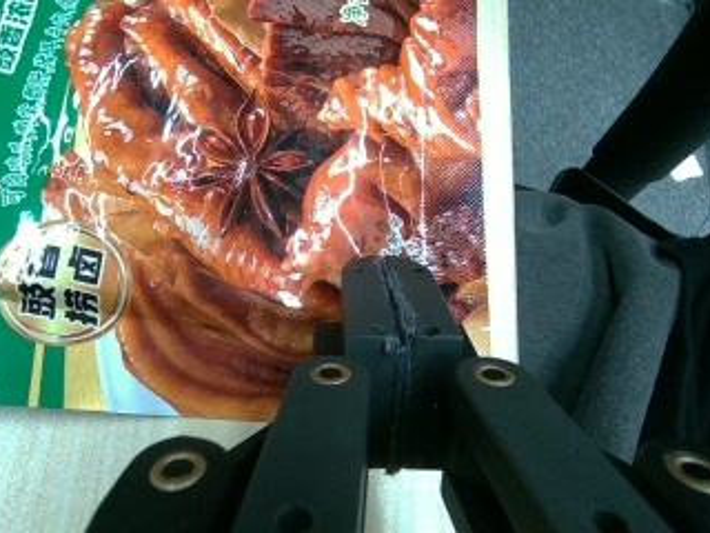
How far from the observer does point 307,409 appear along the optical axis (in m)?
0.063

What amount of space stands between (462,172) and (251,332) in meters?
0.065

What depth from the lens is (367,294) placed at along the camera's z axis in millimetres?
84

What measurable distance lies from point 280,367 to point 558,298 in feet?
0.557

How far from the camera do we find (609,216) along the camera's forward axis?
255 mm

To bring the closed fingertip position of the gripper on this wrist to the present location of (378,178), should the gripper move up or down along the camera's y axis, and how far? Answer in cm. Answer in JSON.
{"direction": "up", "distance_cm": 2.8}

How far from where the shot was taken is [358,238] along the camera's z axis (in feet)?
0.356

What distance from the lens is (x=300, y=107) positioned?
114mm

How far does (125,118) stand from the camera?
105mm

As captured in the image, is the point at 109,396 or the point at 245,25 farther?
the point at 245,25

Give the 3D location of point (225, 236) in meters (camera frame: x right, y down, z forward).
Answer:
(-0.028, -0.006, 0.102)

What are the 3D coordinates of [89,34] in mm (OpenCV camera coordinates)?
(-62, -54, 110)

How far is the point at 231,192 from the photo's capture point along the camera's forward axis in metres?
0.105

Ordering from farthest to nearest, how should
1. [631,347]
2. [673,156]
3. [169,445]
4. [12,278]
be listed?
[673,156] → [631,347] → [12,278] → [169,445]

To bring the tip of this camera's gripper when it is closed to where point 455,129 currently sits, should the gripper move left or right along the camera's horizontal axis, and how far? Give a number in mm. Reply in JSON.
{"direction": "right", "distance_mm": 20}

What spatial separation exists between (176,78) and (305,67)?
3.1 centimetres

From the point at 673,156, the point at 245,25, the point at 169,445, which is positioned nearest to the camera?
the point at 169,445

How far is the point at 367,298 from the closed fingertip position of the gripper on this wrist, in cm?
3.1

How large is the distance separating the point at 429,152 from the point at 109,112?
0.246 ft

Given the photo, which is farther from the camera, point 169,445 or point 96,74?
point 96,74

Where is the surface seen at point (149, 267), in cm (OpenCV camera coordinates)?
(-4.2, 0.0, 9.8)

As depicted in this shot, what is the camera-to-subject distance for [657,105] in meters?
0.307

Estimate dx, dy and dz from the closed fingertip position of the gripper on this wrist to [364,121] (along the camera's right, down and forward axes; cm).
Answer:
(-0.4, -4.3, 0.4)

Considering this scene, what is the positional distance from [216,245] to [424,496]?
6.9 cm

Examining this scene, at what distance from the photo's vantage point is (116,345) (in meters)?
0.094

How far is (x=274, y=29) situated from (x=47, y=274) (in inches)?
3.06

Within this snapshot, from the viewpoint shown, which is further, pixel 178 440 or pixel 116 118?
pixel 116 118
